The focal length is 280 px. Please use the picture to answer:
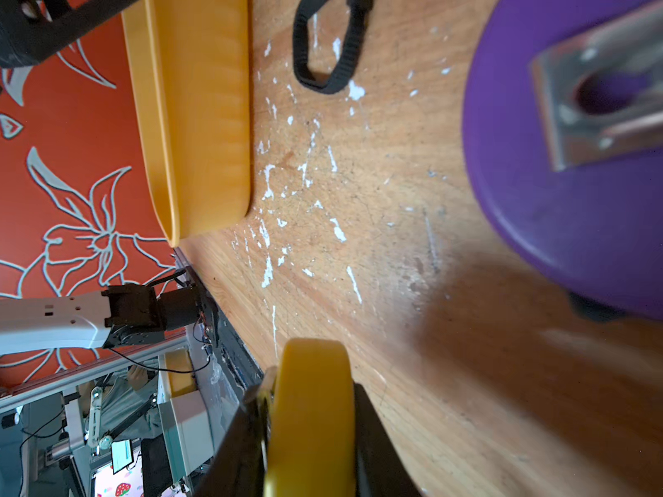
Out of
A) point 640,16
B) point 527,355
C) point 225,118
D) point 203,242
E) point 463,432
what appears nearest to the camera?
point 640,16

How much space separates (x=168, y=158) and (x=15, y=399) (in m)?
0.809

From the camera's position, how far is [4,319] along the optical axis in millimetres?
301

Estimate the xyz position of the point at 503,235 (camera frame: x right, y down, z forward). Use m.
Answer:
(0.038, -0.003, 0.065)

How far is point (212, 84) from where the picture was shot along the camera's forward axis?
17.1cm

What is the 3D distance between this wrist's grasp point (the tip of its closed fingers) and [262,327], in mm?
187

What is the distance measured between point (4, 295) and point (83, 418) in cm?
38.6

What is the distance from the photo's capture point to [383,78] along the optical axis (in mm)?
113

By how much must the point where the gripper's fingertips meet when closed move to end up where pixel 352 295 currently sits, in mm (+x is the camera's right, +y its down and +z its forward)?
(17, -25, 57)

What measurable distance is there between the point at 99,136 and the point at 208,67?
62.3 cm

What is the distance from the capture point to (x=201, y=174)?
0.187m

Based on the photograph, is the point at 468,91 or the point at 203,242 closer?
the point at 468,91

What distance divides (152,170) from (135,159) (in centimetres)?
46.0

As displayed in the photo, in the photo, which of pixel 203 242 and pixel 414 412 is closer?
pixel 414 412

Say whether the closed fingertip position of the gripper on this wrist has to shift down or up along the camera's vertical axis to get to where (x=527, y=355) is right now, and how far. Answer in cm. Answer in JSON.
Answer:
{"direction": "up", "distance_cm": 1.8}

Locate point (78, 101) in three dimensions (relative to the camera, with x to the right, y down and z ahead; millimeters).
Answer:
(-539, -292, 548)

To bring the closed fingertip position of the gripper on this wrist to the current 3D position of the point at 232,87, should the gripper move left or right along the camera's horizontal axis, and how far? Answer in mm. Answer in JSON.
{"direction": "left", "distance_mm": 61}

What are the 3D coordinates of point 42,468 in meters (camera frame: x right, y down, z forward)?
(-0.712, 0.507, 0.646)

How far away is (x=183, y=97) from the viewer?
161 mm

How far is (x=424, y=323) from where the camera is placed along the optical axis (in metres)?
0.119

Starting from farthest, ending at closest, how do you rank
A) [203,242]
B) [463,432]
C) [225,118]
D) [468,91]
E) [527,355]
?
[203,242], [225,118], [463,432], [527,355], [468,91]

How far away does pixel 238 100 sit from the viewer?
0.188 meters

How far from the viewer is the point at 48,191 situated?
21.70 inches

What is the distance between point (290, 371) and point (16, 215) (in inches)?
31.07

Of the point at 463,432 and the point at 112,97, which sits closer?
the point at 463,432

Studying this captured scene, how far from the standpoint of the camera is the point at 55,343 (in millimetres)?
344

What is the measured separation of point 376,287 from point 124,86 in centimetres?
75.9
